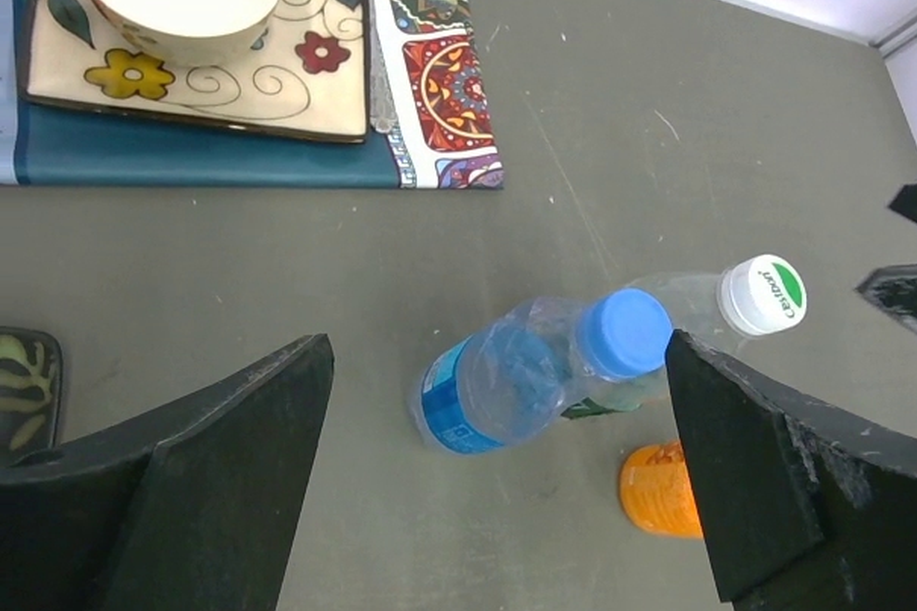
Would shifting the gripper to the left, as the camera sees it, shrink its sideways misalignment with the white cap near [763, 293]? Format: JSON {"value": "no"}
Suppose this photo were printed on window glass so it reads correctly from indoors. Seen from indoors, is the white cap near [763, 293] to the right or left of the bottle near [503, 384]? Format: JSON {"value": "right"}
